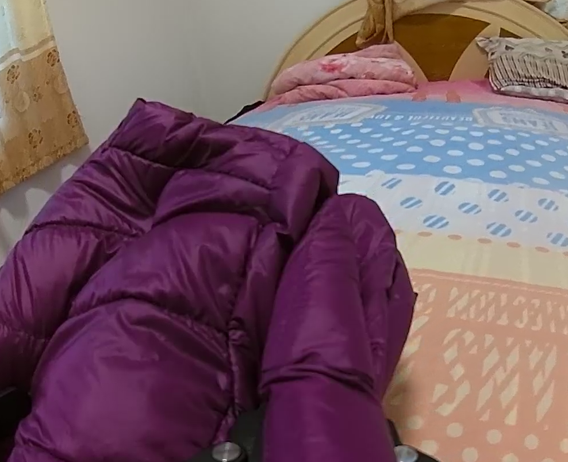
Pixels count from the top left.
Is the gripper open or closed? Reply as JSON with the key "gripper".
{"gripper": "open"}

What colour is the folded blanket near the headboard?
The folded blanket is pink.

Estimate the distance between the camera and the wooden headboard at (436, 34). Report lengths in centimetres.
141.9 centimeters

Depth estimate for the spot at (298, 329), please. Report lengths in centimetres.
9.1 centimeters

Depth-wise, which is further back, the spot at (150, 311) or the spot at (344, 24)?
the spot at (344, 24)

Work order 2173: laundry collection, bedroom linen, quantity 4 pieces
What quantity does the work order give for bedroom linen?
4 pieces

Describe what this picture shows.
A puffy purple garment is held up in front of a bed with a patterned sheet, a folded blanket and a pillow, with a curtain on the left.

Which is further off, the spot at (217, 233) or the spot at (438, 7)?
the spot at (438, 7)

